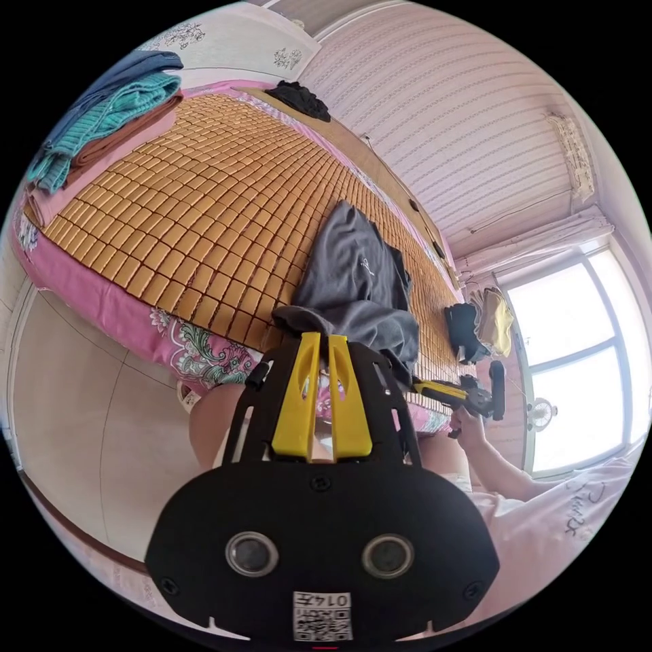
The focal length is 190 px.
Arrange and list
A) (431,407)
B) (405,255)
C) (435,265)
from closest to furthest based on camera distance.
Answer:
1. (431,407)
2. (405,255)
3. (435,265)

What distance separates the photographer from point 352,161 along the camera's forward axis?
76.5 centimetres

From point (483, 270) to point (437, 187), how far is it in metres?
1.13

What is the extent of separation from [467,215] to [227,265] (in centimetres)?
257.3

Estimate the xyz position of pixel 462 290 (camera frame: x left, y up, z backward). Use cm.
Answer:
(-115.9, 36.7, -140.9)

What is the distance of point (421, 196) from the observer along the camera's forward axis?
1.64 m

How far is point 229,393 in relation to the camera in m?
0.23

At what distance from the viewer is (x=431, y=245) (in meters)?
1.22

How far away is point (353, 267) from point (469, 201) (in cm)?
225.5

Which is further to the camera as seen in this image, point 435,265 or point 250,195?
point 435,265

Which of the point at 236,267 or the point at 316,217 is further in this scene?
the point at 316,217

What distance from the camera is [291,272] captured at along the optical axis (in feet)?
1.05

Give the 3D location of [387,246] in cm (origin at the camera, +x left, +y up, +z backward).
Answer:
(-20.7, 30.9, -63.4)

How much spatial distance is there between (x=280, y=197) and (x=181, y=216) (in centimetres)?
22.2

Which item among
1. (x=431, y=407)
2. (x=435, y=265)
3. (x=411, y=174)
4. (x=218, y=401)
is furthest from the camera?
(x=411, y=174)

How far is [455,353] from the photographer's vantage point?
0.86 m

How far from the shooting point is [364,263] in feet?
1.56

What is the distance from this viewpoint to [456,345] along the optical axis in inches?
32.55

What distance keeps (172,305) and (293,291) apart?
0.19 m

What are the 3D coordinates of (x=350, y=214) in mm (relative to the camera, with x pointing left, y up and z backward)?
(-61, 350, -503)

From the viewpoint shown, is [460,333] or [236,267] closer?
[236,267]

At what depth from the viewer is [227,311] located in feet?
0.78

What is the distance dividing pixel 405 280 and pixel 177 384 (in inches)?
35.14
